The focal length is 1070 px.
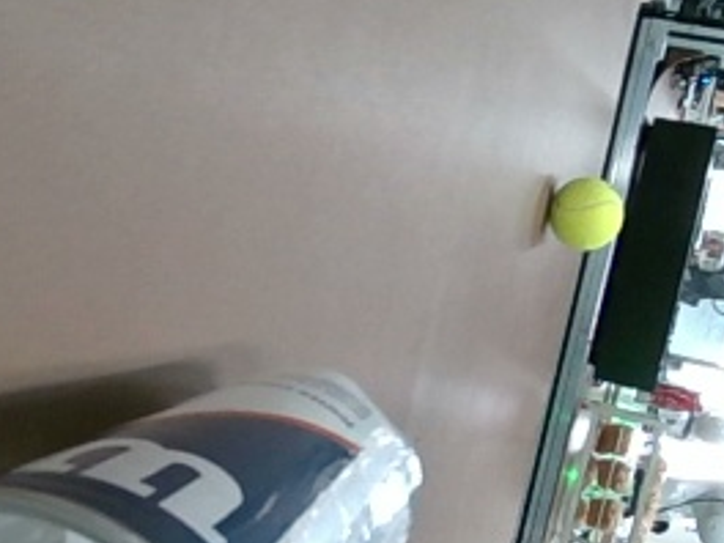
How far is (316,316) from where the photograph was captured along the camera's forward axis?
1.363 feet

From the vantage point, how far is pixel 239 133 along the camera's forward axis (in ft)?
1.022

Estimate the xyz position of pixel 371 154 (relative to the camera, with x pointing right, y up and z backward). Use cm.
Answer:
(0.3, 4.7, -43.8)

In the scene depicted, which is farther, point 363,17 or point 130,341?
point 363,17

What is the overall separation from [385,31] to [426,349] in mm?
250

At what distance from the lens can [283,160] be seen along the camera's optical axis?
34.9 centimetres

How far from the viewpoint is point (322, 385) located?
0.269m

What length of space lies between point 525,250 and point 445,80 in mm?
414

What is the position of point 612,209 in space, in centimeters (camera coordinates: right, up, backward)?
(23.1, 5.6, -99.6)

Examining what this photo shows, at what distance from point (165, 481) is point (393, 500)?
0.091m

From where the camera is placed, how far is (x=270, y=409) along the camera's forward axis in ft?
0.778

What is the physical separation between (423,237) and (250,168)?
24.3cm

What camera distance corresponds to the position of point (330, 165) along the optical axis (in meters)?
0.396

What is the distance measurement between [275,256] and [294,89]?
5.6cm

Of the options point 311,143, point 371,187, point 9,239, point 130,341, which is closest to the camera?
point 9,239

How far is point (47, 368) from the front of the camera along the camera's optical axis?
238 millimetres

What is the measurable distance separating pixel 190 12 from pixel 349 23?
0.123 m

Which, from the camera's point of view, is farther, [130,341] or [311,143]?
[311,143]

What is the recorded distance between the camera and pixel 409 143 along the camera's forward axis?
0.491m

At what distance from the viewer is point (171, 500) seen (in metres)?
0.172

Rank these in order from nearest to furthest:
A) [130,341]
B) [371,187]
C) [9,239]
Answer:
1. [9,239]
2. [130,341]
3. [371,187]

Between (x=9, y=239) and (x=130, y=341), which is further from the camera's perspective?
(x=130, y=341)

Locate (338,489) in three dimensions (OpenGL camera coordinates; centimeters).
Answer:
(-0.5, -4.6, -22.1)
